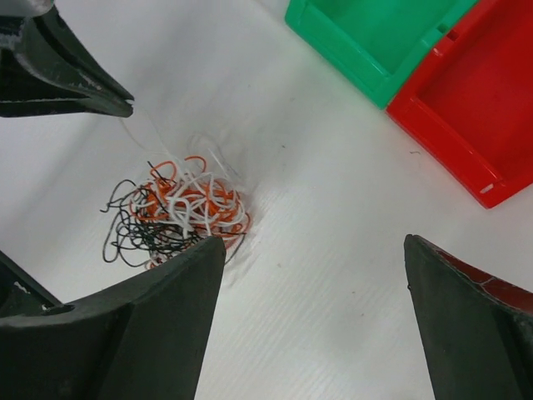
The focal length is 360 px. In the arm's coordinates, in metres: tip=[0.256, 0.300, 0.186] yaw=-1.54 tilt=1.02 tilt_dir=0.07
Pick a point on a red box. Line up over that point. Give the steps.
Red box: pixel (510, 93)
Spot straight below the gripper: (323, 245)
Error right in the picture ≈ 0.170 m
Error up in the picture ≈ 0.137 m
Picture right, in the arm's axes = (cos(yaw), sin(yaw)) = (cos(-1.54), sin(-1.54)) = (0.031, -1.000)
Picture up, in the arm's axes = (-sin(yaw), cos(yaw)) = (1.000, 0.031)
Move = error right · picture right + error up · picture up = 0.170 · (0.031, -1.000) + 0.137 · (1.000, 0.031) = (0.142, -0.166) m
New position = tip + move = (0.256, 0.300) + (0.142, -0.166) = (0.398, 0.134) m
Distance to move = √(0.142² + (-0.166)²) = 0.218 m
Already lined up (within 0.02 m)? 0.218 ≥ 0.02, so no
